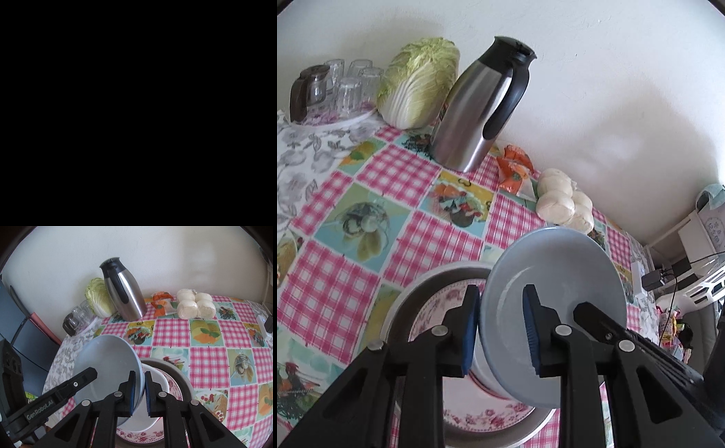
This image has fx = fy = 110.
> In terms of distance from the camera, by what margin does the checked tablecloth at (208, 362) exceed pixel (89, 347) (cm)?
11
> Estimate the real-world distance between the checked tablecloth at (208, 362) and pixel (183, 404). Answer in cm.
24
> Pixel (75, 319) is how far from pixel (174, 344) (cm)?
60
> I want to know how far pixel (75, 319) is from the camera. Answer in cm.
57
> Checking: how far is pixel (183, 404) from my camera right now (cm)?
7
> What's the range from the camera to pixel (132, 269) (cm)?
42
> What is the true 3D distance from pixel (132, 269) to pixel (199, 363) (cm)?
50
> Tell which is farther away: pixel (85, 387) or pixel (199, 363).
pixel (199, 363)
